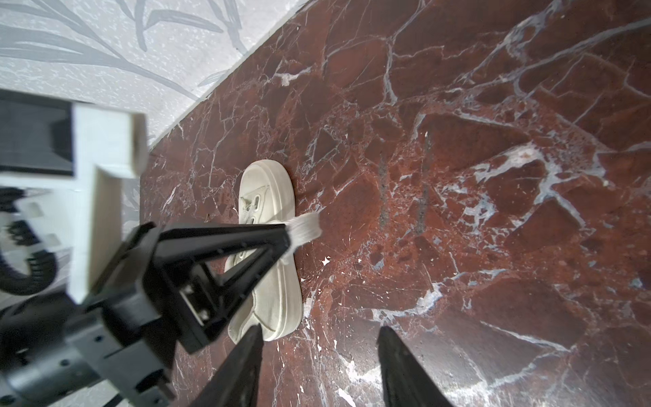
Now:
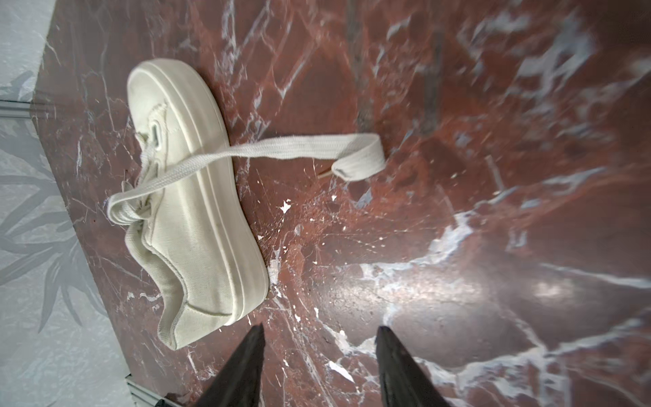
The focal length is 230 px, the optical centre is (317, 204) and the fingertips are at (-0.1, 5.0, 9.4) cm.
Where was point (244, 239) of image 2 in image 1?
[293, 280]
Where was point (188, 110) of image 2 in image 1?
[278, 192]
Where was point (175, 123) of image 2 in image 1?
[270, 198]
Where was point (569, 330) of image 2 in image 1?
[498, 369]
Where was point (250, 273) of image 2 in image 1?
[293, 304]
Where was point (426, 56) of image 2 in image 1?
[419, 194]
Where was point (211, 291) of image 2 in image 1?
[268, 308]
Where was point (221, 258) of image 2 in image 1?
[278, 287]
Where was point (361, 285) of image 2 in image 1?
[370, 325]
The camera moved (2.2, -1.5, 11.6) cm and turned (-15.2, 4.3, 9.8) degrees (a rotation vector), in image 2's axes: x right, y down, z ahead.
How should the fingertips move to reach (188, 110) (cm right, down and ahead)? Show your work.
Same point in image 1: (278, 192)
Lens distortion: small
Without the rotation = (278, 192) rotated by (15.2, -4.3, -9.8) degrees = (251, 137)
Parallax in x = 251 - 188 = 63 px
Pixels from centre = 251 - 317 = -66 px
Depth = (focal length * move right - pixels from centre * move ahead) / parallax = (230 * 2.2 - (-66) * 11.6) / 63 = (506 - (-765.6)) / 63 = 1271.6 / 63 = 20.2 cm
Right of the camera ≈ -11.4 cm
Down from the camera ≈ -7.8 cm
Offset = (right, down, depth) - fingertips = (-11.4, -7.8, 20.2) - (-0.1, 5.0, 9.4) = (-11.3, -12.8, 10.8) cm
Between the fingers? no
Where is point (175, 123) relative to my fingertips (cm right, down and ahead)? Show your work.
Same point in image 1: (270, 198)
Lens distortion: small
Without the rotation = (270, 198) rotated by (15.2, -4.3, -9.8) degrees = (244, 145)
Parallax in x = 244 - 175 = 69 px
Pixels from centre = 244 - 317 = -73 px
Depth = (focal length * move right - pixels from centre * move ahead) / parallax = (230 * 2.2 - (-73) * 11.6) / 69 = (506 - (-846.8)) / 69 = 1352.8 / 69 = 19.6 cm
Right of the camera ≈ -12.1 cm
Down from the camera ≈ -6.5 cm
Offset = (right, down, depth) - fingertips = (-12.1, -6.5, 19.6) - (-0.1, 5.0, 9.4) = (-12.0, -11.5, 10.2) cm
Between the fingers? no
